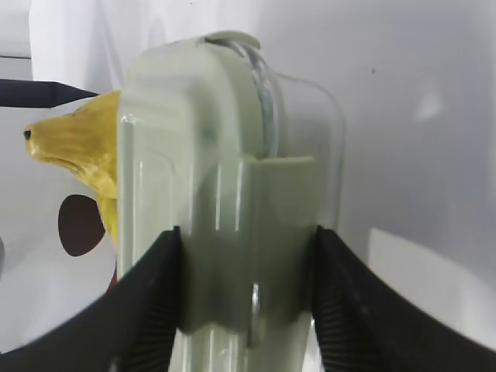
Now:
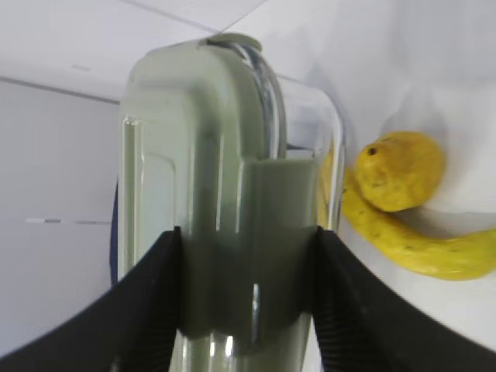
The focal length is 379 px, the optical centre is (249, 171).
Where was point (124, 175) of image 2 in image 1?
moved
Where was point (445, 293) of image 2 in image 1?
hidden
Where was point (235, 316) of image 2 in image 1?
moved
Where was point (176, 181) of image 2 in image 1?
moved
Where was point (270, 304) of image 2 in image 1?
moved
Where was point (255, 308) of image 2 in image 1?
moved
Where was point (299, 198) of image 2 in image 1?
moved
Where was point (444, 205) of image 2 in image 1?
hidden
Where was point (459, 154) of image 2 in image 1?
hidden
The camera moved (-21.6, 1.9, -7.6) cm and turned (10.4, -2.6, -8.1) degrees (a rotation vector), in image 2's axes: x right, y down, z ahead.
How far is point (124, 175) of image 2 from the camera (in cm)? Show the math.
In image 1: it moved, so can't triangulate
Depth by eye ≈ 16.7 cm
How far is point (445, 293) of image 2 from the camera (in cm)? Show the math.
In image 1: hidden, so can't triangulate
Depth by eye ≈ 33.4 cm
